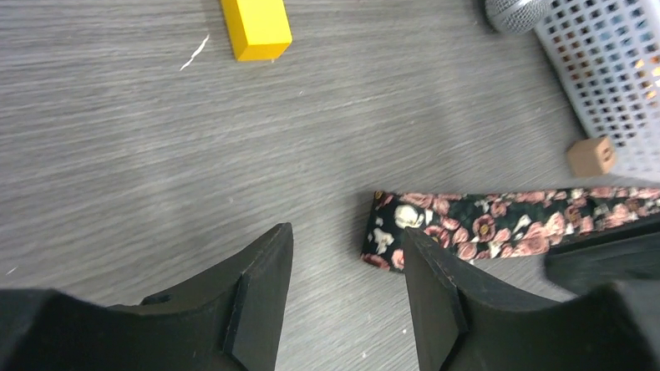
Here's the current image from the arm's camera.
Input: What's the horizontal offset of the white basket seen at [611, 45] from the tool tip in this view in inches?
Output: right by 8.7
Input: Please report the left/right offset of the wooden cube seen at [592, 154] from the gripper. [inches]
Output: right by 9.4
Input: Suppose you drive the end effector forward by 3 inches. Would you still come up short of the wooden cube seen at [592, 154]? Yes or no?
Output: Yes
